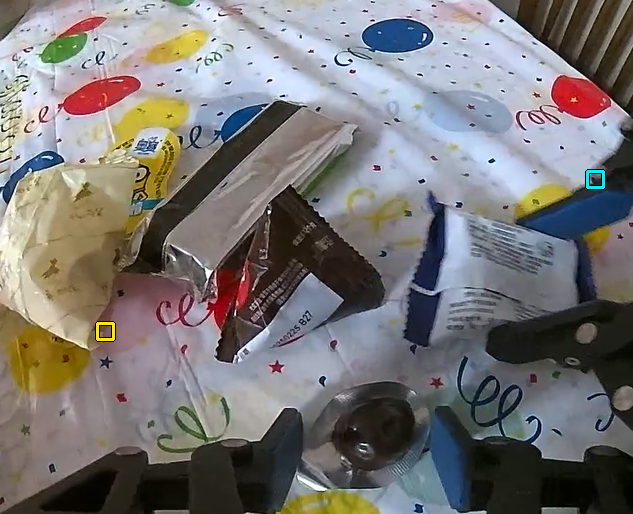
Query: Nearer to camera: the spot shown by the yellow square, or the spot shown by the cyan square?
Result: The spot shown by the cyan square
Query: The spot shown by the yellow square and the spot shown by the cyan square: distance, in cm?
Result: 20.9 cm
